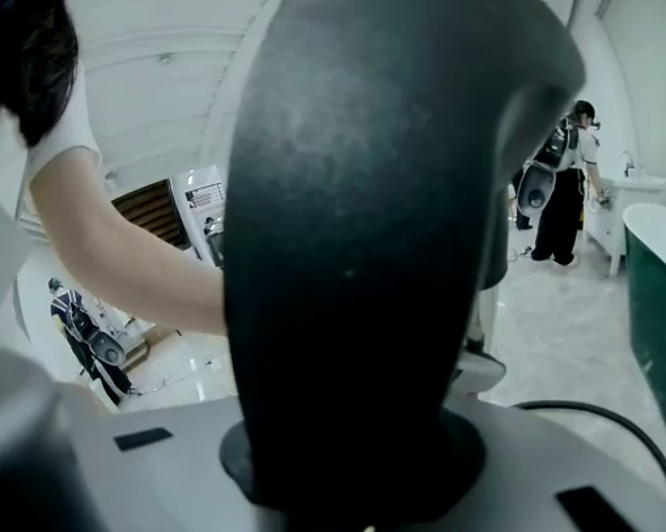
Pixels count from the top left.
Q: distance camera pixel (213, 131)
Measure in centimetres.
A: Close to 250.3cm.
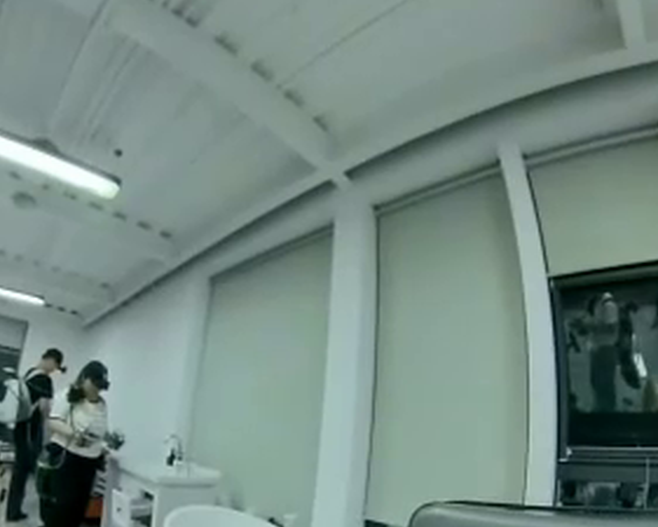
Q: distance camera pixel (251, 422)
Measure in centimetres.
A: Close to 218.1cm.
